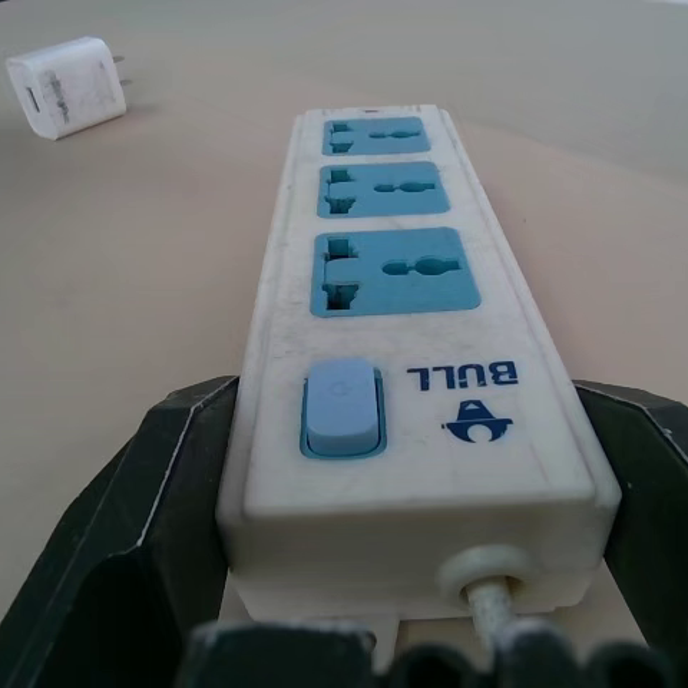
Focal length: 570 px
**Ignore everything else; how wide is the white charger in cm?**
5.2

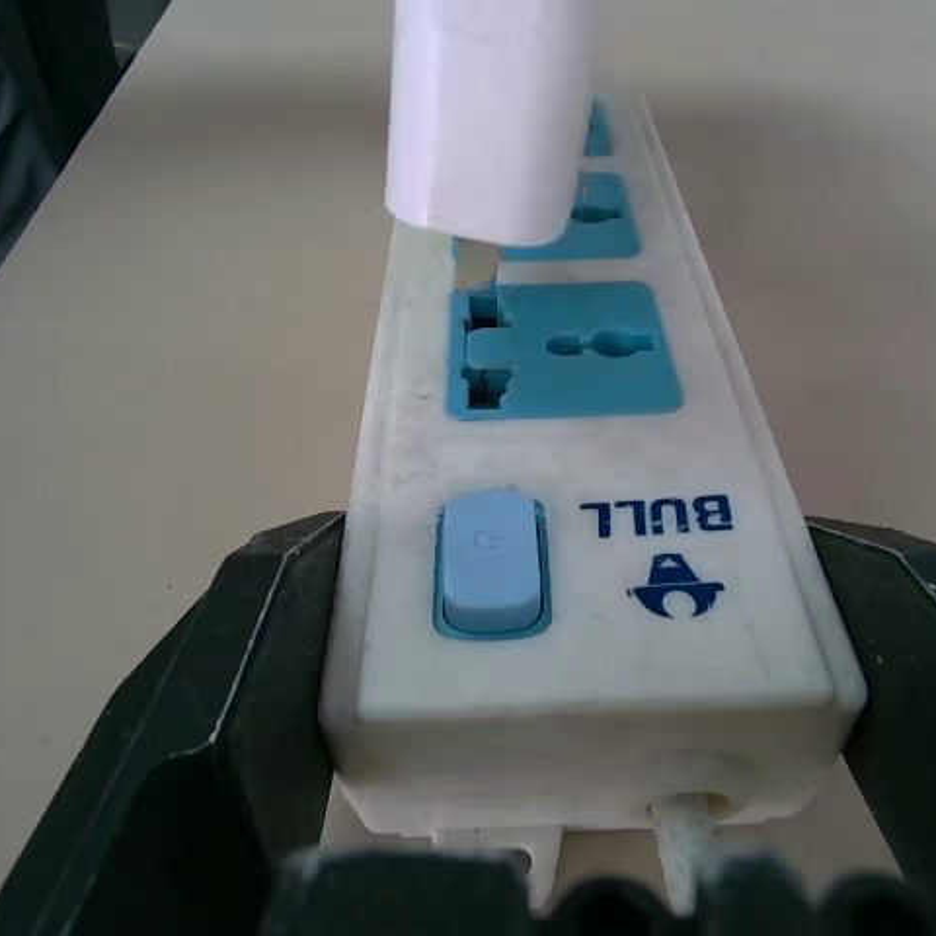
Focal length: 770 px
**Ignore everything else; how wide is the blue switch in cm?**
1.2

